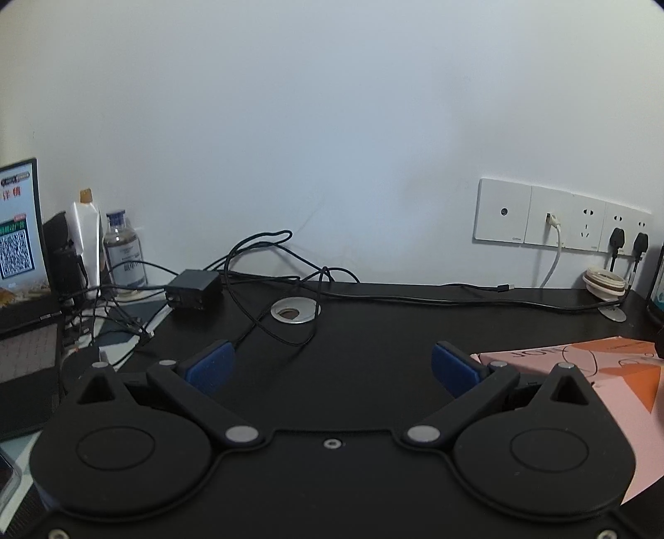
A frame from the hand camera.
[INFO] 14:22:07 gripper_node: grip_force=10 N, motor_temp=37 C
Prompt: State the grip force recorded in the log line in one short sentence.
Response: The grip force recorded is 10 N.

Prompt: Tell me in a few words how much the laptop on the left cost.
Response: Can't tell from the photo.

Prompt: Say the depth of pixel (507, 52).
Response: 12.2 inches

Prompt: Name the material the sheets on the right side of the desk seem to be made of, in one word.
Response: Paper

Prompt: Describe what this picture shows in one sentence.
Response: A black gripper with two blue-tipped fingers faces a dark desk against a white wall, with tangled black cables, part of a laptop and a bottle on the left, and wall sockets and pink and orange papers on the right.

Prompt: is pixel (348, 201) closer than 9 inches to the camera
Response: No

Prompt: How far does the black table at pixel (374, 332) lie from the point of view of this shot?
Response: 12.9 inches

